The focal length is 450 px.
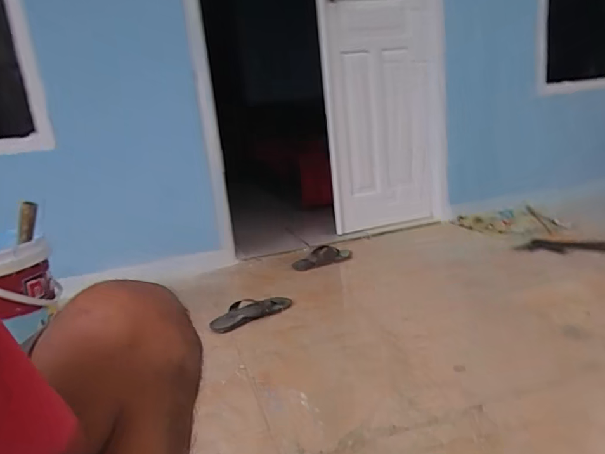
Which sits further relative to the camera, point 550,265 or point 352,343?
point 550,265

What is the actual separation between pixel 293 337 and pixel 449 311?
49.5cm

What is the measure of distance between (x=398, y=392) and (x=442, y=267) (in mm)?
851

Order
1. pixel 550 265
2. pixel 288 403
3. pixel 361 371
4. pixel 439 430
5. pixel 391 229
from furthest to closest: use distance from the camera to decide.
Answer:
pixel 391 229 → pixel 550 265 → pixel 361 371 → pixel 288 403 → pixel 439 430

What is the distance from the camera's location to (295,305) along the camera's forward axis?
154.2 centimetres

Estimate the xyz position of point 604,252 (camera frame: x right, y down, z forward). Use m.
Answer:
(1.111, 0.094, 1.669)

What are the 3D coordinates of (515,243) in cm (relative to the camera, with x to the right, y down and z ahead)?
(88.9, 6.7, 189.1)

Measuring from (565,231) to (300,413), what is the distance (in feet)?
5.066

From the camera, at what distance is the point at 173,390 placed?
0.397 metres

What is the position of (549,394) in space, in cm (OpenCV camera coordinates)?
(50.0, 33.8, 91.8)

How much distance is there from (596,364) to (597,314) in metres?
0.223

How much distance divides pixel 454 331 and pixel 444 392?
313 millimetres

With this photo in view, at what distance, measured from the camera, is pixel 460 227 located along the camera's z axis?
2260 mm

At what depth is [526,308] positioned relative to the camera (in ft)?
4.462

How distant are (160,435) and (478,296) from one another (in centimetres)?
132.6

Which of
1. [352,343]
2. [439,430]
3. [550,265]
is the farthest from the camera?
[550,265]

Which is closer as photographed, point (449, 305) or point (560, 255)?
point (449, 305)

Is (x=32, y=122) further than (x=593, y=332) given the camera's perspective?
Yes

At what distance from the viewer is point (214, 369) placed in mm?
1166

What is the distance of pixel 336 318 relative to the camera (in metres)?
1.455

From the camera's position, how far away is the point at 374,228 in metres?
2.400

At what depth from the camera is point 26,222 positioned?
3.809 feet

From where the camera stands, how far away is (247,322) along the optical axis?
1.438 m
